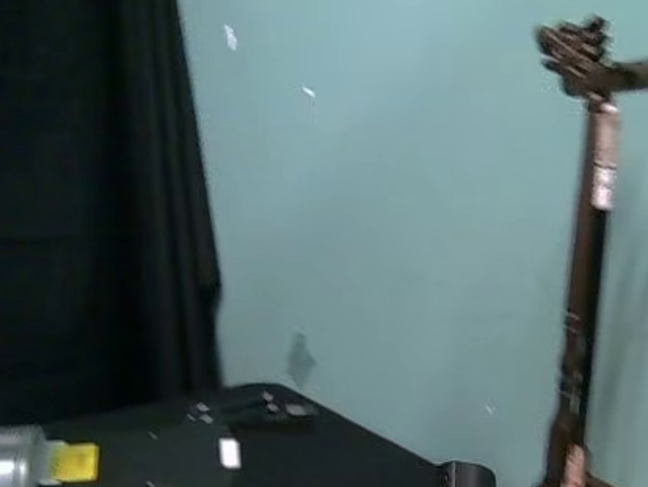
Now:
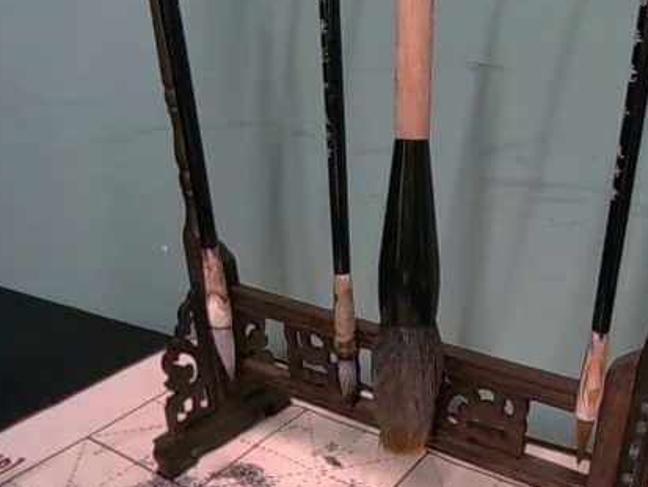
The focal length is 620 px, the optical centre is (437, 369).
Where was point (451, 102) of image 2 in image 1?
out of view
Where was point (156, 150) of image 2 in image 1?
[503, 330]
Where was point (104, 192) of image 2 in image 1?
[446, 356]
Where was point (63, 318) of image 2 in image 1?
[387, 451]
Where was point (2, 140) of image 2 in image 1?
[372, 304]
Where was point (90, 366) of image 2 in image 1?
out of view
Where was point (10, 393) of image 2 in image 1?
out of view
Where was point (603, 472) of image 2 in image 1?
out of view
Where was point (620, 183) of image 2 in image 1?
out of view
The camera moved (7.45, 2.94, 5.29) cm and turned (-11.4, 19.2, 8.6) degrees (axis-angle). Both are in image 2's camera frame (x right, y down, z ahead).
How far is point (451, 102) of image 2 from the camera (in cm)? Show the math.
Match in image 1: out of view, so can't triangulate
Estimated depth ~ 34.2 cm
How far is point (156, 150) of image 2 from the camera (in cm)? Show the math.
Match in image 1: (503, 330)
Lens distortion: small
Corrected for the turn = (503, 330) rotated by (11.4, -19.2, -8.6) degrees = (274, 206)
Shift in x = 274 - 156 = 118 px
Pixels from centre = 274 - 437 = -163 px
Depth = (focal length * move right - pixels from centre * move ahead) / shift = (620 * 7.45 - (-163) * 5.29) / 118 = (4619 - (-862.27)) / 118 = 5481.27 / 118 = 46.5 cm
